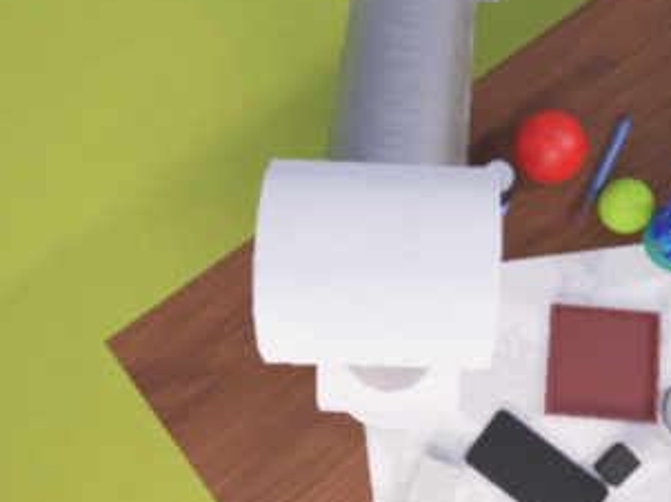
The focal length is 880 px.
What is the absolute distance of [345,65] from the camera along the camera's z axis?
20.34 inches

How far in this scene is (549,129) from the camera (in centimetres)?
92.1

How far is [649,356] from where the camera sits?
0.93 m

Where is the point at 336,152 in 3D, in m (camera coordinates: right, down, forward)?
(0.001, -0.053, 0.474)

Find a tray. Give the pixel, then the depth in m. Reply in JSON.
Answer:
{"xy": [603, 363], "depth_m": 0.937}

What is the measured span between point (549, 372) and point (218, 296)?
0.37 m

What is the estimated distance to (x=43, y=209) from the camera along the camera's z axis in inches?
71.98

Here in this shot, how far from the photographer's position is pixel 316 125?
1.82 metres

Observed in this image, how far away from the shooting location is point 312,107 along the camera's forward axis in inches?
71.89

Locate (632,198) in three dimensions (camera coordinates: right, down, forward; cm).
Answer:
(31.8, -5.6, 91.3)

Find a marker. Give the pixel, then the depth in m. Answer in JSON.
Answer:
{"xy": [607, 161], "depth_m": 0.970}

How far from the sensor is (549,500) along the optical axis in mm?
910

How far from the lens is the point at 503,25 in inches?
71.97
